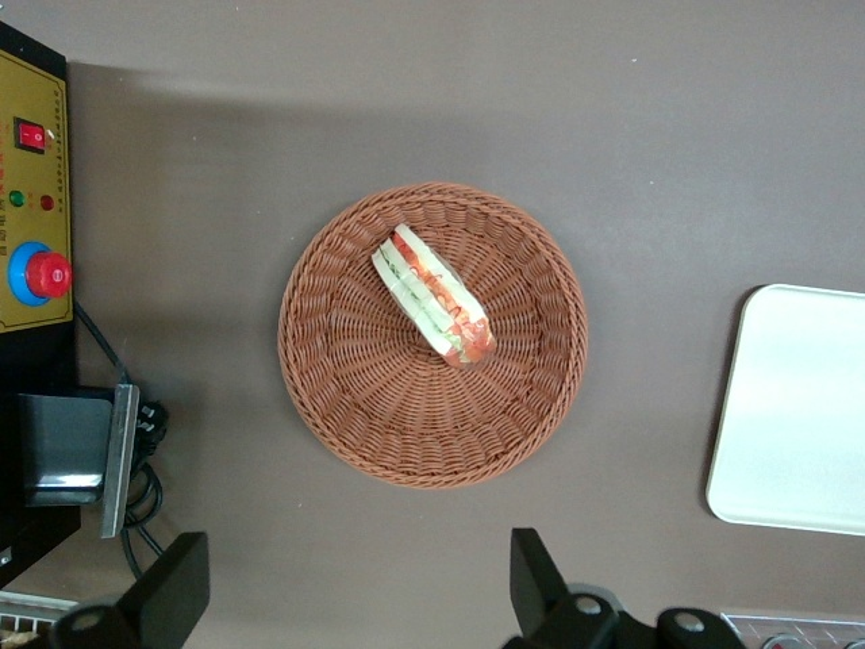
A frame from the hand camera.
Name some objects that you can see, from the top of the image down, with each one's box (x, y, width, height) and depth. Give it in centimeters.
yellow control box: [0, 51, 73, 283], 47.2 cm
brown wicker basket: [278, 184, 309, 304], 54.4 cm
wrapped sandwich: [372, 224, 124, 144], 45.3 cm
white tray: [707, 284, 158, 251], 57.5 cm

